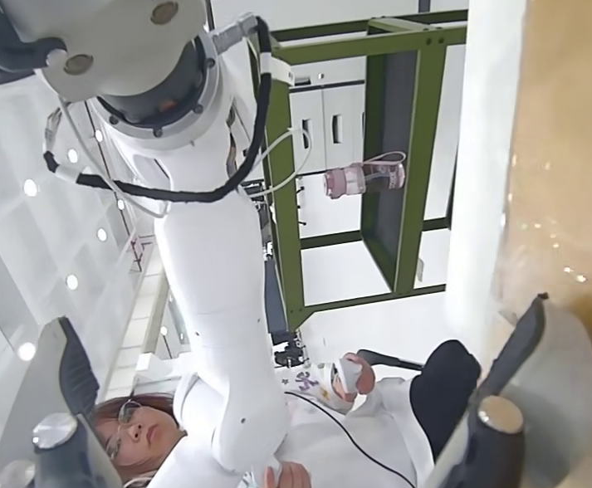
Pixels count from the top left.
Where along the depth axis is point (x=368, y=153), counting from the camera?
1.118 m.
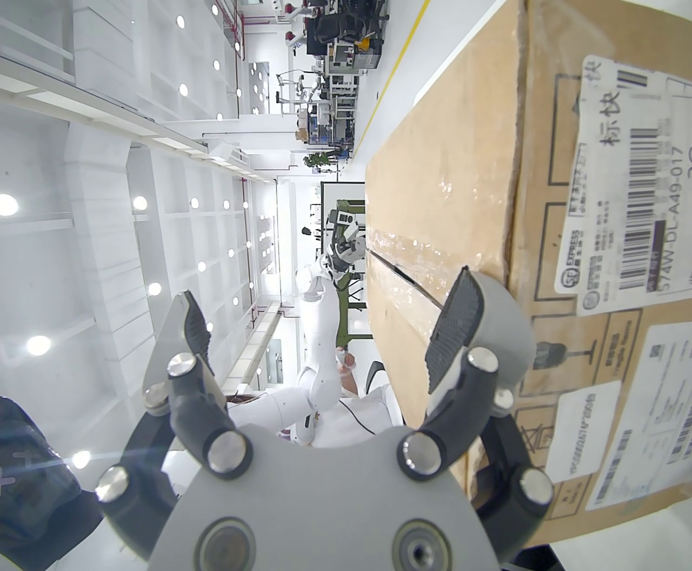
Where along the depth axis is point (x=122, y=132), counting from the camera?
3.951 m.
